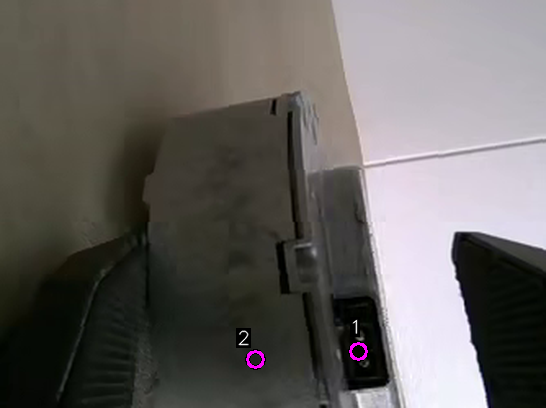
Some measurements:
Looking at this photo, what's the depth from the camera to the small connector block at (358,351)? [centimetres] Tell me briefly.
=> I'd say 10.6 centimeters.
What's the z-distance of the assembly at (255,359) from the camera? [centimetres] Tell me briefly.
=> Approximately 10.0 centimeters.
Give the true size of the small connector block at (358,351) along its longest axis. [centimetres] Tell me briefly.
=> It's 1.5 centimeters long.
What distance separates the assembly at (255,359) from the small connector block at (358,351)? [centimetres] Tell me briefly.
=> My estimate is 1.8 centimeters.
